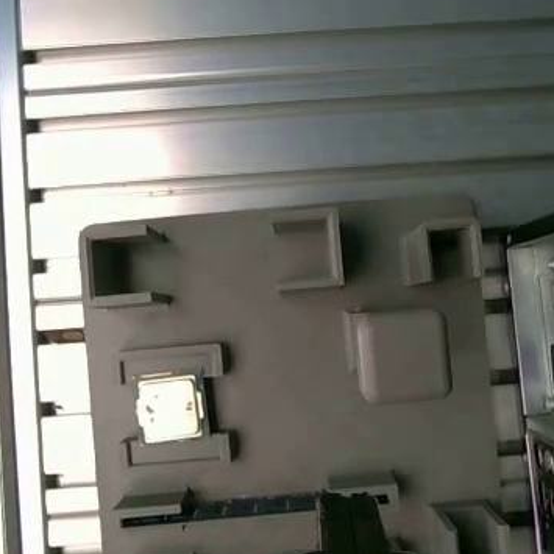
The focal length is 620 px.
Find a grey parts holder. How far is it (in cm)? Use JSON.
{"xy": [340, 376], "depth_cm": 33.6}
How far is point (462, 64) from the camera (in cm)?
35.1
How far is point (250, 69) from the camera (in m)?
0.35
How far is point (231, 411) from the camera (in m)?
0.33
